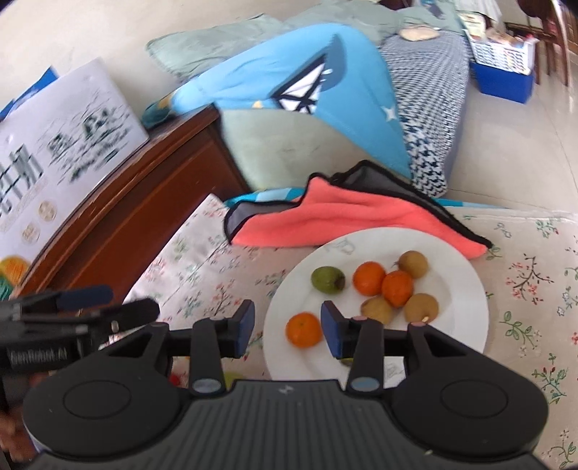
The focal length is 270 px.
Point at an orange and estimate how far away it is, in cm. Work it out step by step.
Position in the image: (368, 276)
Edge pixels: (363, 295), (373, 261)
Span in pixels = sqrt((373 - 363)**2 + (295 - 261)**2) = 35 px
True span ~ 3.2 cm
Distance from the camera = focal length * true span / span in pixels = 270 * 3.2 / 35 = 24.7 cm
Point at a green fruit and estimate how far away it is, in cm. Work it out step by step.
Position in the image: (328, 280)
Edge pixels: (311, 280), (345, 280)
Span in pixels = 345 - 311 = 34 px
True span ~ 3.3 cm
Distance from the camera = focal length * true span / span in pixels = 270 * 3.3 / 34 = 26.2 cm
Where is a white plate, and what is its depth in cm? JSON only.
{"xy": [452, 281], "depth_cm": 20.6}
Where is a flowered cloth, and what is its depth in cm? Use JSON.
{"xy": [199, 276], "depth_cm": 37.7}
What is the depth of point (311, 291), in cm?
27.0
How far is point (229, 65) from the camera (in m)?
0.34
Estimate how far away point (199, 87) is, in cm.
40.5
